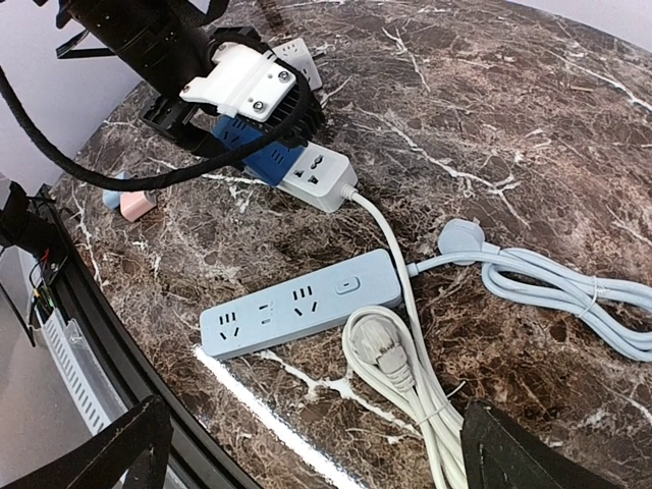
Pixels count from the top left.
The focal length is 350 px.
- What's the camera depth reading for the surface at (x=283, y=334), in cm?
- 27 centimeters.
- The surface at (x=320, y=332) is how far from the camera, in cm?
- 29 centimeters.
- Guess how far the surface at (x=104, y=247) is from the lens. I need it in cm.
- 43 centimeters.
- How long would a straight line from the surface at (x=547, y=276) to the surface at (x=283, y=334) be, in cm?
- 21 centimeters.
